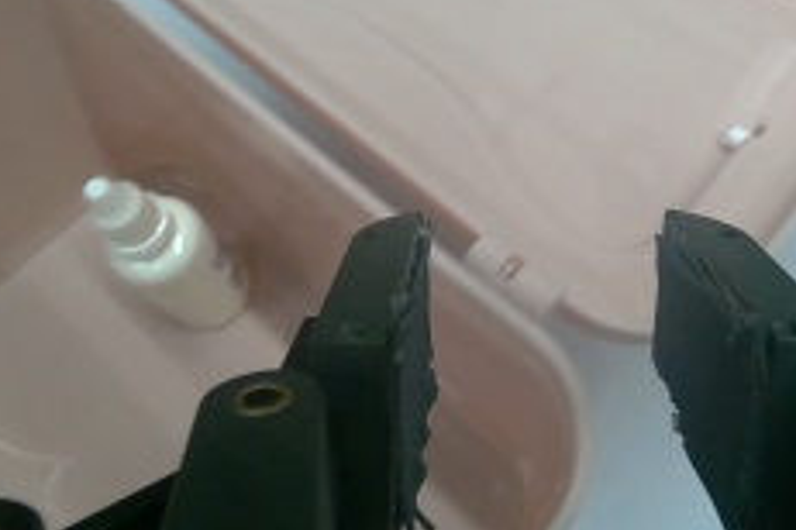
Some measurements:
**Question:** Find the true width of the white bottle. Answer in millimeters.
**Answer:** roughly 28 millimetres

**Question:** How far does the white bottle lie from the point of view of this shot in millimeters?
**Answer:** That's 226 millimetres.

